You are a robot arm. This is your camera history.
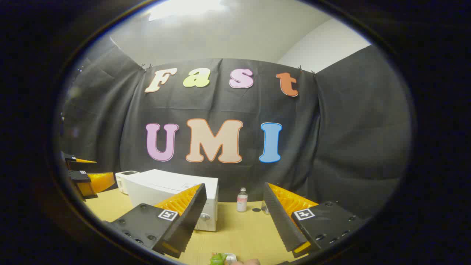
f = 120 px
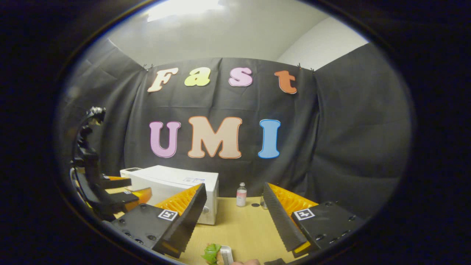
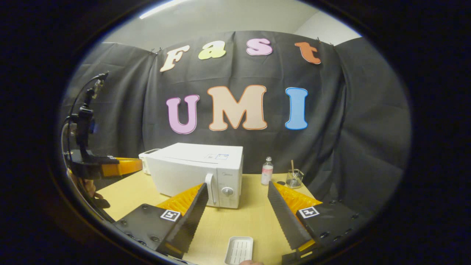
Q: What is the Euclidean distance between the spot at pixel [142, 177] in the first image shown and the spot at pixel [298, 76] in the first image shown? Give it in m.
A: 1.472
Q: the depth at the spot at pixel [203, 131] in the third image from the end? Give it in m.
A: 0.757
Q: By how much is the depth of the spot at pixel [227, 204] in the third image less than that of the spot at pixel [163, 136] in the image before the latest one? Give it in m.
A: 0.329
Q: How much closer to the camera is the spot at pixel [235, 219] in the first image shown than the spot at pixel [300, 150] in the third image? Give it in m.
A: 0.208
